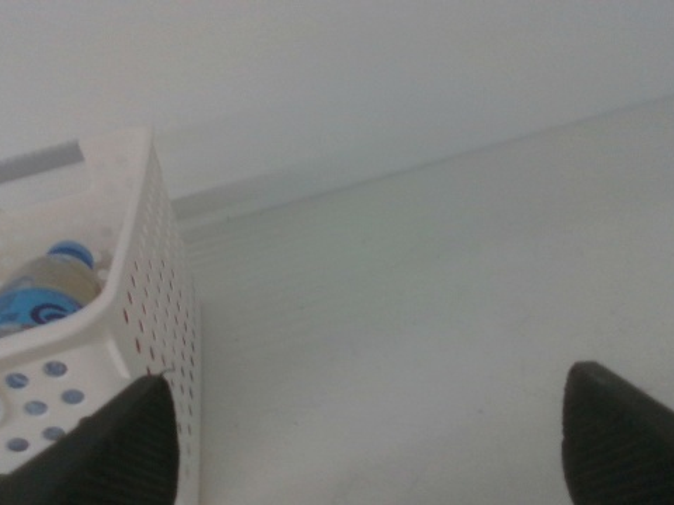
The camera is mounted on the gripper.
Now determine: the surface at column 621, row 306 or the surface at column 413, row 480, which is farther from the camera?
surface at column 621, row 306

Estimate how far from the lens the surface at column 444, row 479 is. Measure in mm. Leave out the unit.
321

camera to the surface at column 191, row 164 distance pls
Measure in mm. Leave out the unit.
619

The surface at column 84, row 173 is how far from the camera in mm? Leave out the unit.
460

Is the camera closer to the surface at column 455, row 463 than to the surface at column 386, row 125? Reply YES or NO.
YES

